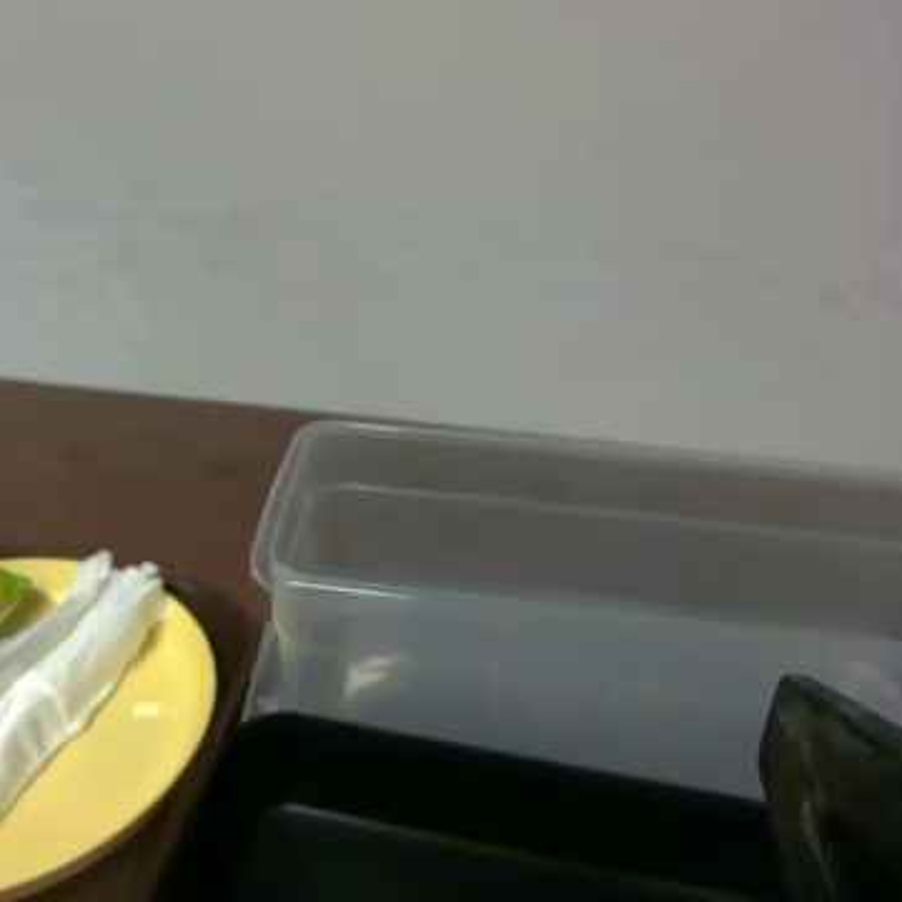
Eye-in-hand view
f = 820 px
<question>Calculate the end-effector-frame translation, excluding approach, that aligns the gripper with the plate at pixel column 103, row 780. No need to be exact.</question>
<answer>left by 10 centimetres, down by 18 centimetres</answer>
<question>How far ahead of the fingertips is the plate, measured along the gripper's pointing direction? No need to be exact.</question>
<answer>17 centimetres</answer>
